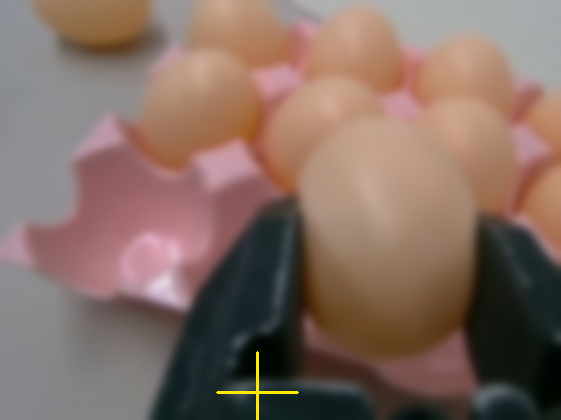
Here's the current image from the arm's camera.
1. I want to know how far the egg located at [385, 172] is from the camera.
roughly 8.2 cm
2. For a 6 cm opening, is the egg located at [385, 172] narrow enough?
yep
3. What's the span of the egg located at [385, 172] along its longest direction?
roughly 4.6 cm
